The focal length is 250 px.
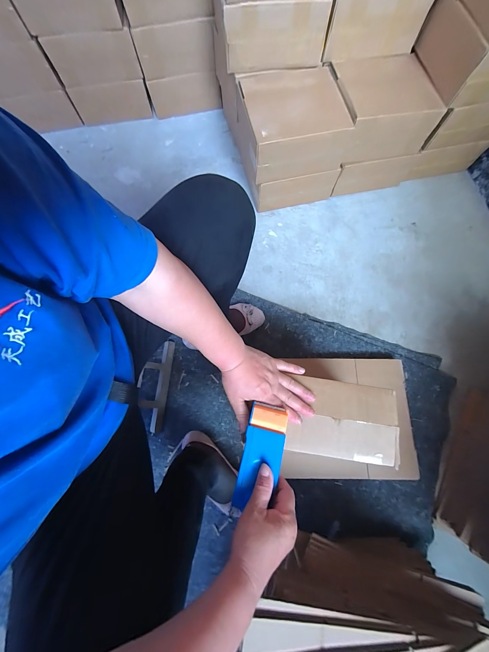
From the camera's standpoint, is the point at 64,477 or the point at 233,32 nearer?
the point at 64,477

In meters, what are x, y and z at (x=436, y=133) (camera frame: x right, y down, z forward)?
(0.530, -0.532, 0.701)

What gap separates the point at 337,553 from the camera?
1.610 ft

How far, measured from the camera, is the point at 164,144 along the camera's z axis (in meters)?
0.926

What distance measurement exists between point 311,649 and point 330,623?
41 mm

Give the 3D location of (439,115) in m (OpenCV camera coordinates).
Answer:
(0.500, -0.541, 0.650)

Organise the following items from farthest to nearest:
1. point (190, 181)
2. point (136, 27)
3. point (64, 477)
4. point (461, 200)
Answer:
point (461, 200) → point (136, 27) → point (190, 181) → point (64, 477)

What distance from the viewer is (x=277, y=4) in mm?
537

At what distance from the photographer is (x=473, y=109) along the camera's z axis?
2.134 feet

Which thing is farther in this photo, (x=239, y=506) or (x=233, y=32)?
(x=233, y=32)

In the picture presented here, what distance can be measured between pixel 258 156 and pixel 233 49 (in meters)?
0.242

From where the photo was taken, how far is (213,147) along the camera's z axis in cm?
92.1

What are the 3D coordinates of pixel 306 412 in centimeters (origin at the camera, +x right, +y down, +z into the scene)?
(10.4, 14.5, 42.6)

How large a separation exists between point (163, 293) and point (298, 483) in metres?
0.595

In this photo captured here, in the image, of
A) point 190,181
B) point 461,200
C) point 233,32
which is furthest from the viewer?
point 461,200

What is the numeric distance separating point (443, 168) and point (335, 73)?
481 millimetres

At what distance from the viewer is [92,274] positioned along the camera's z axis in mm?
236

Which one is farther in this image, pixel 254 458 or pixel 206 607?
pixel 254 458

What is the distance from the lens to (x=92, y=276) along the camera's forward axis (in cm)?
23.6

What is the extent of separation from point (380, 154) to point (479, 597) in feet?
3.450

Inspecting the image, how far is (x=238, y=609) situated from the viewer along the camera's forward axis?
0.831 ft

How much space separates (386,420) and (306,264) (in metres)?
0.527

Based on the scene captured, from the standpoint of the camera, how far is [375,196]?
851 millimetres
